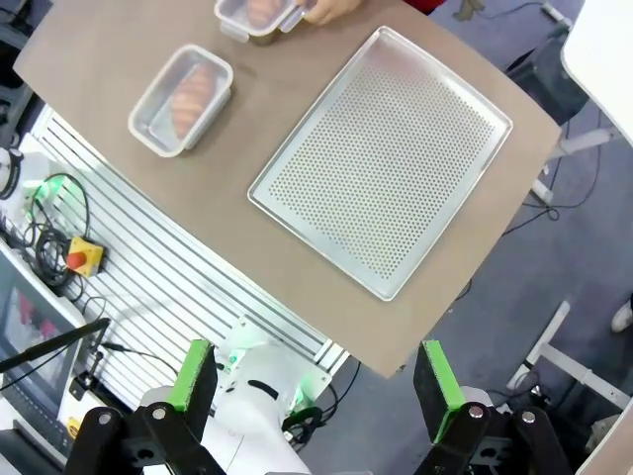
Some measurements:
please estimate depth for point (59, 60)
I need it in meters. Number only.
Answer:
0.607
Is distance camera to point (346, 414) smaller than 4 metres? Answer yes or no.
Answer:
yes
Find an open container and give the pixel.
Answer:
(180, 97)
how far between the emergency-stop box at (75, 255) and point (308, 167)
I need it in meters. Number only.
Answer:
0.547
